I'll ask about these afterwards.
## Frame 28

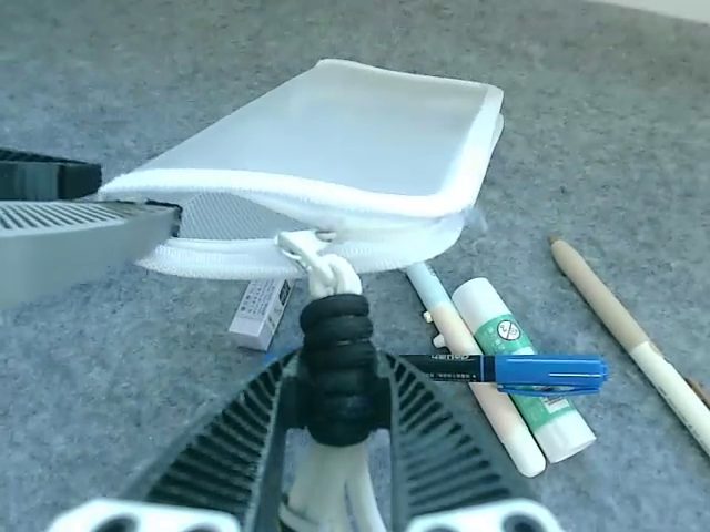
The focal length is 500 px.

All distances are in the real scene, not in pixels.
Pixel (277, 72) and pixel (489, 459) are 340 mm apart.
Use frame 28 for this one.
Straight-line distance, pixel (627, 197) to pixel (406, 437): 235 mm.
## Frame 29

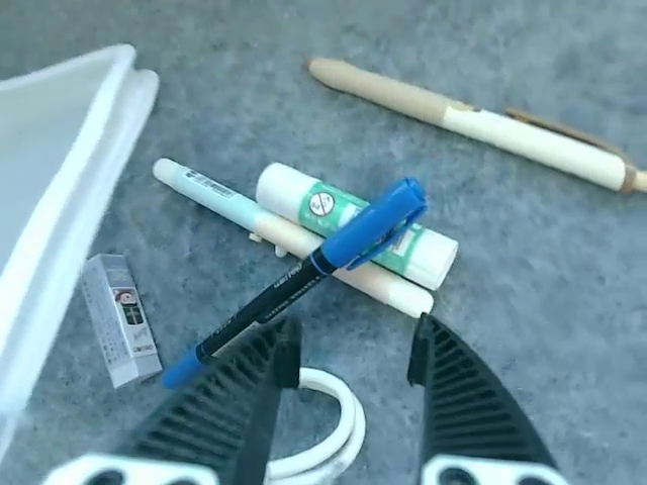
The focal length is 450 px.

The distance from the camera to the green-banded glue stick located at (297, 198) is 177 mm.
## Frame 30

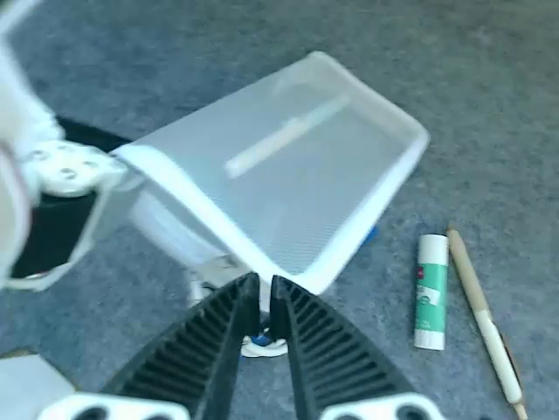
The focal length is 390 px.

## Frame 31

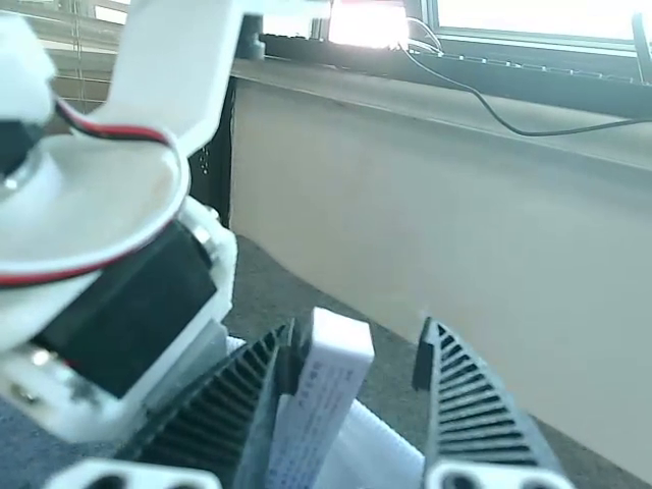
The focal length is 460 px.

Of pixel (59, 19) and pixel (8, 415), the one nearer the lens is pixel (8, 415).
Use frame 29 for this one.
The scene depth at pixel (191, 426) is 85 mm.
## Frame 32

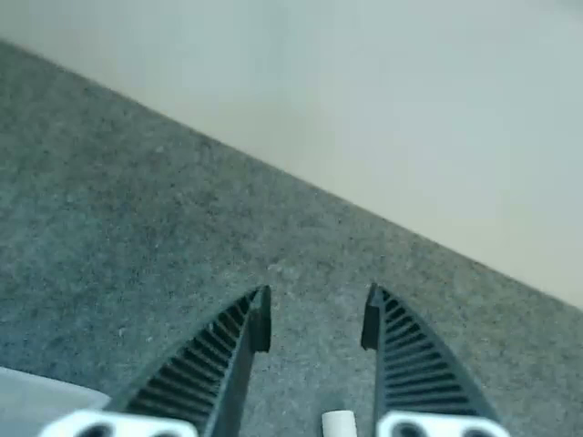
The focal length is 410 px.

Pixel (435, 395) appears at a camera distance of 84 mm.
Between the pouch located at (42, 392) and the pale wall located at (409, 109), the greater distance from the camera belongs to the pale wall.
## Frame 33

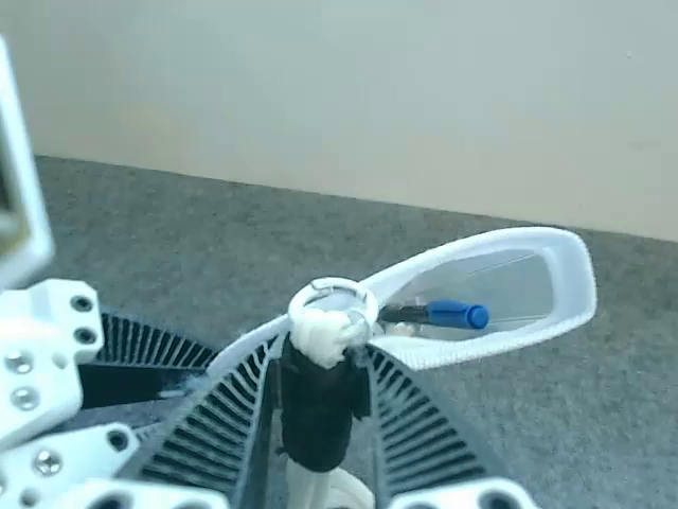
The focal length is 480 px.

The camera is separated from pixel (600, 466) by 273 mm.
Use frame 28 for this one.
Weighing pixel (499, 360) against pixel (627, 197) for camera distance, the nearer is pixel (499, 360).
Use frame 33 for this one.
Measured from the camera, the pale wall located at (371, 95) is 436 mm away.
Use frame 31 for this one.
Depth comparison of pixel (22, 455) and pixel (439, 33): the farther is pixel (439, 33).
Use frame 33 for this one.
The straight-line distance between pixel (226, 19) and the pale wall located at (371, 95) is 143 mm.
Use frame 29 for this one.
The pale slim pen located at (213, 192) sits 200 mm from the camera.
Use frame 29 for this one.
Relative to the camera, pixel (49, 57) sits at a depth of 263 mm.
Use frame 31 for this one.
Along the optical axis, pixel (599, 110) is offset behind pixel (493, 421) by 233 mm.
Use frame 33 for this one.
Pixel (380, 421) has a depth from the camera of 94 mm.
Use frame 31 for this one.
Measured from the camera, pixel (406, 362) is 480 mm away.
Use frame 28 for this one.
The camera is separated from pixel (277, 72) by 365 mm.
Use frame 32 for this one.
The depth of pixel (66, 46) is 387 mm.
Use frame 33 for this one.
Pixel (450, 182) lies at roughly 469 mm from the camera.
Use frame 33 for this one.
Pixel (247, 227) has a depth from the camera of 454 mm.
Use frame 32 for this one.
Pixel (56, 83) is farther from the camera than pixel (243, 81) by 61 mm.
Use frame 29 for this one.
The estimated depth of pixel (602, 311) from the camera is 153 mm.
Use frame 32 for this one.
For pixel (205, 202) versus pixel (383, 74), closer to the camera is pixel (383, 74).
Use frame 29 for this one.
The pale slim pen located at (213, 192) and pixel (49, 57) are 155 mm apart.
